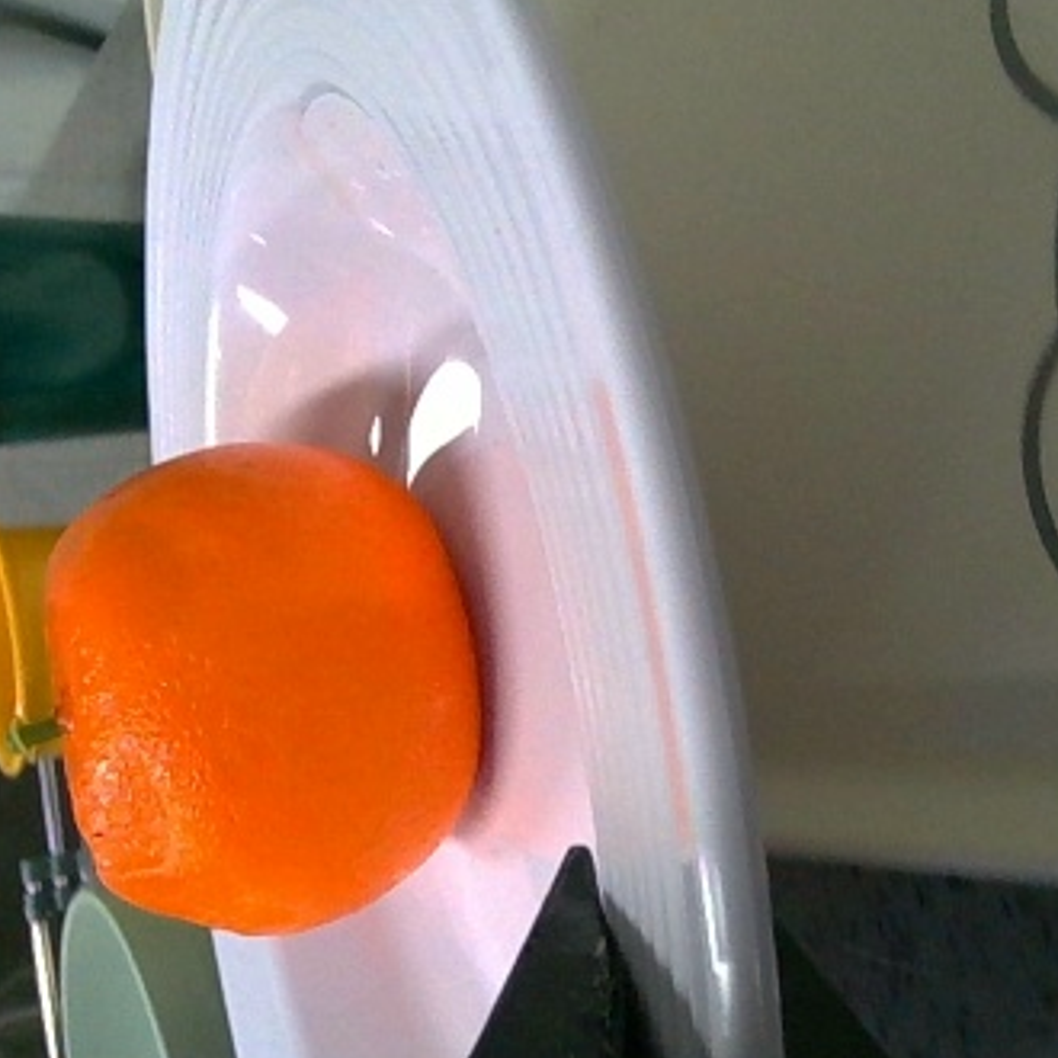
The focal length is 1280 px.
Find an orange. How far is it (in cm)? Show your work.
Position in the image: (258, 620)
Edges: (232, 448), (301, 927)
Apparent size = √((301 - 232)² + (927 - 448)²) = 484 px
Physical size ≈ 6.3 cm
Depth = focal length × physical size / apparent size = 1280 × 6.3 / 484 = 16.7 cm
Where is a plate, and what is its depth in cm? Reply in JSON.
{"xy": [392, 283], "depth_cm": 17.0}
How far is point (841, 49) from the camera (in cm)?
15.7
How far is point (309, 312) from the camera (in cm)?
19.3
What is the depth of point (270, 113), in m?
0.167
